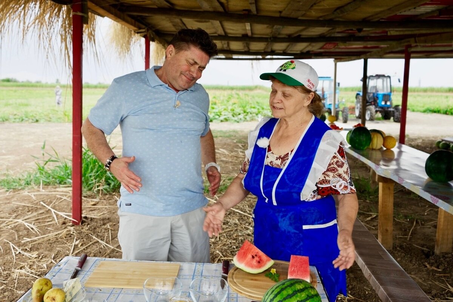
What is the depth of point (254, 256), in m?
1.888
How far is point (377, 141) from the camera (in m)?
5.562
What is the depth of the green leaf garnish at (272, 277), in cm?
181.0
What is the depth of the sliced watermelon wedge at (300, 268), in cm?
180.8
